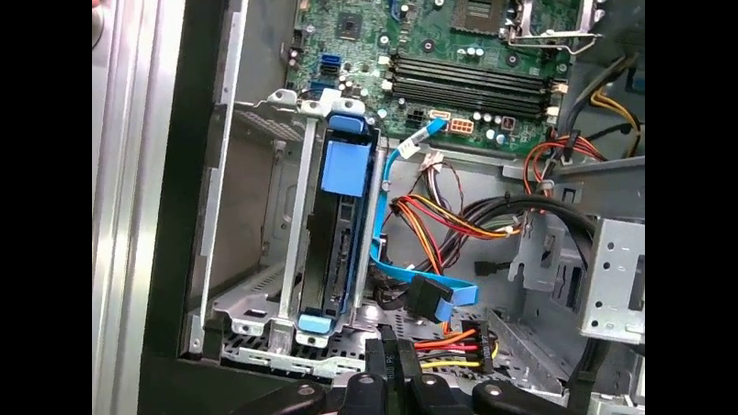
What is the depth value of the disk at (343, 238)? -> 7.7 in.
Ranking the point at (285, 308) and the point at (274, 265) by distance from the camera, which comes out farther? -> The point at (274, 265).
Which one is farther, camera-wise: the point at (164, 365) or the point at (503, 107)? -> The point at (503, 107).
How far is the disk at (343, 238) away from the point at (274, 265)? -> 6.0 in.
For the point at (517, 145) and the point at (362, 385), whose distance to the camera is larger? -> The point at (517, 145).
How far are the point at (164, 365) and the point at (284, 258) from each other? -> 6.8 in.
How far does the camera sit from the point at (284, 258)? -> 13.7 in.
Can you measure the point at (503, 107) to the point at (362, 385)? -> 10.9 in.
